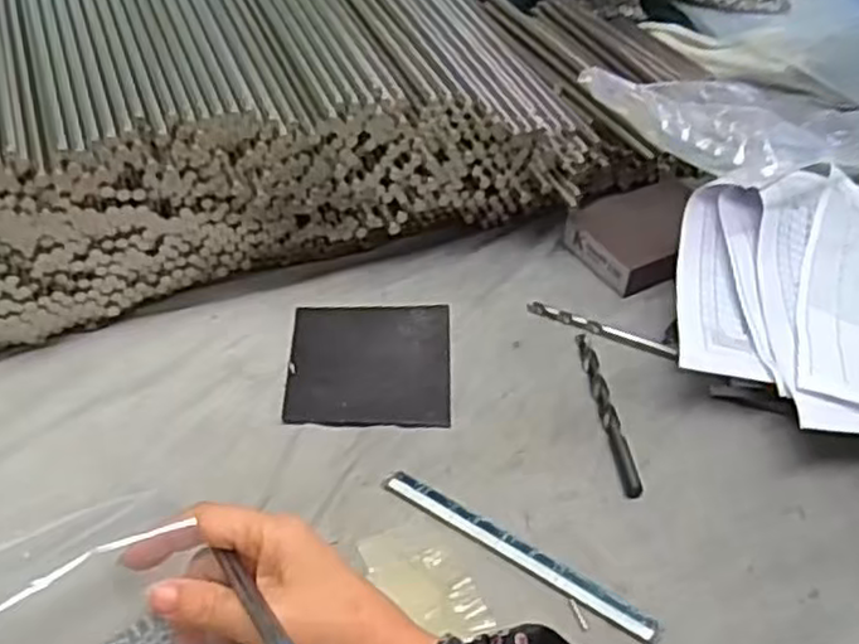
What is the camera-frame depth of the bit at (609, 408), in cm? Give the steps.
Edges: (580, 333), (637, 500)
Real span across the line of sight ≈ 10.4 cm
Apparent span = √((637 - 580)² + (500 - 333)²) = 176 px
Focal length ≈ 870 px
Depth = focal length × real span / apparent span = 870 × 10.4 / 176 = 51.4 cm
